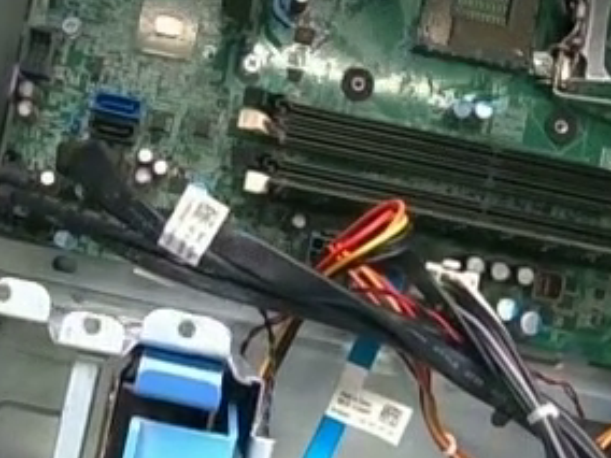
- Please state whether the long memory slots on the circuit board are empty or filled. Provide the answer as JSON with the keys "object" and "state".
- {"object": "memory slots", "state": "empty"}
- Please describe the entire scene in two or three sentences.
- A green circuit board with long black slots, small cylindrical components and part of a processor socket occupies the upper portion of the view. Thick black cables, along with bundles of red, yellow, orange and black wires, run across the middle. Below them are grey metal chassis surfaces, a bright blue plastic part in a metal bracket, a blue strip and a white printed label.
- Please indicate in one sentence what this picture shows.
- The picture shows the interior of a desktop computer, with cables running across a green circuit board and a metal chassis.
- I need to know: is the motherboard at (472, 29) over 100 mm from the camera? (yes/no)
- Yes.
